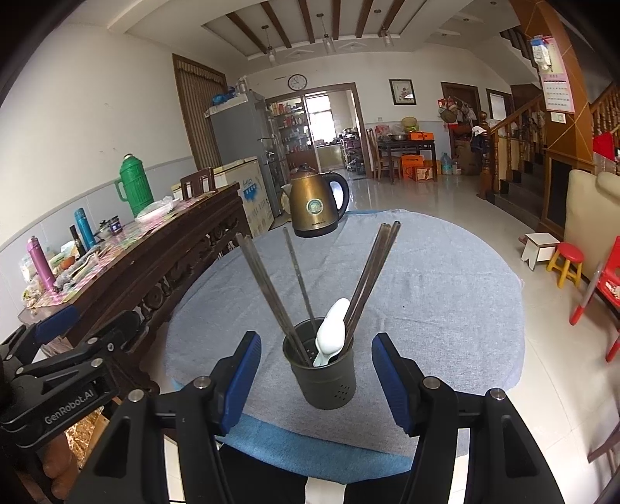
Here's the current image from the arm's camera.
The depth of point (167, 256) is 22.9 inches.
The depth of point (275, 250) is 29.4 inches.
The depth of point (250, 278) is 24.6 inches.
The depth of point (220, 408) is 2.7 inches.
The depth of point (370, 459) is 8.2 inches.
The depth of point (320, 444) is 9.4 inches.
